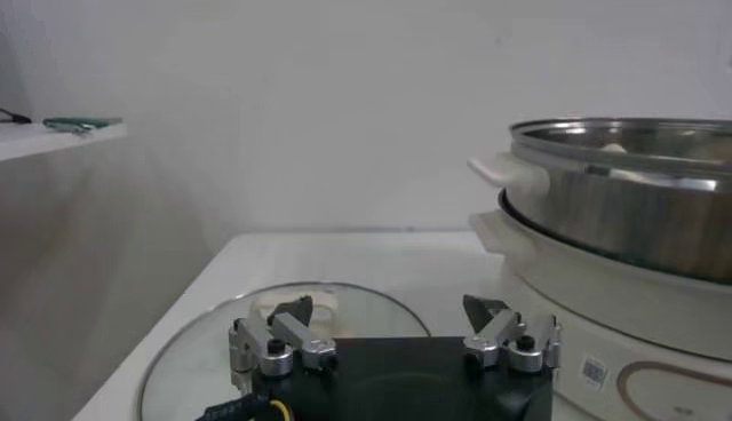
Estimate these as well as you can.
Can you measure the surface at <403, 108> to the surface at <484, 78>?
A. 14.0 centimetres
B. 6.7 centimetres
A
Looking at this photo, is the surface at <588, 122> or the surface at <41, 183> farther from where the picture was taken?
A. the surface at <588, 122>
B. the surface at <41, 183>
B
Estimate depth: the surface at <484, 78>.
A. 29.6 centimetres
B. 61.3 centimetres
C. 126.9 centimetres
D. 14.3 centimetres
B
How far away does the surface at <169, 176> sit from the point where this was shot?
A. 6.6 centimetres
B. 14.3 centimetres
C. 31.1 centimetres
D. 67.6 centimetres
D
